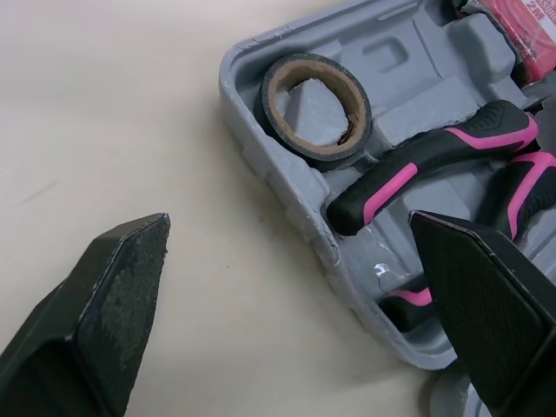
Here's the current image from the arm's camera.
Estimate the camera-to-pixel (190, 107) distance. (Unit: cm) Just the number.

11.8

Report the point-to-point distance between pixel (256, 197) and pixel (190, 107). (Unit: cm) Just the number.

3.9

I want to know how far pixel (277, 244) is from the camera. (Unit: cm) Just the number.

11.5

